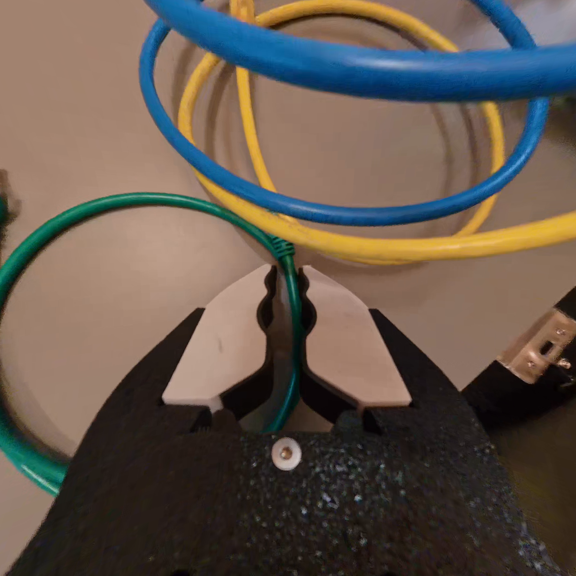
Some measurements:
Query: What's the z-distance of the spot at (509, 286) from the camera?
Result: approximately 17.4 cm
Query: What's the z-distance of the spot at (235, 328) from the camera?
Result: approximately 8.5 cm
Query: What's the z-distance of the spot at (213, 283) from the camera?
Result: approximately 14.1 cm
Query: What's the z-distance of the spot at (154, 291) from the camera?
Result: approximately 13.6 cm
